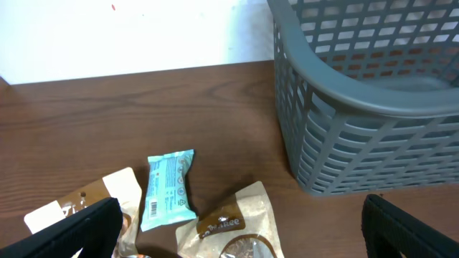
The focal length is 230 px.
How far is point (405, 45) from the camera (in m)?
0.422
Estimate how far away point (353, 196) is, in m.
0.377
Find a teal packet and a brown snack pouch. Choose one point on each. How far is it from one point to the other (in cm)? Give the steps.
Teal packet: pixel (168, 211), depth ~ 35.5 cm
Brown snack pouch: pixel (233, 233), depth ~ 31.6 cm
Difference across the image ~ 10.1 cm
Depth difference = 35.5 - 31.6 = 3.9 cm
Distance = sqrt(difference across the image**2 + depth difference**2) = sqrt(10.1**2 + 3.9**2) = 10.8 cm
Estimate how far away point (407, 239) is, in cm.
5.9
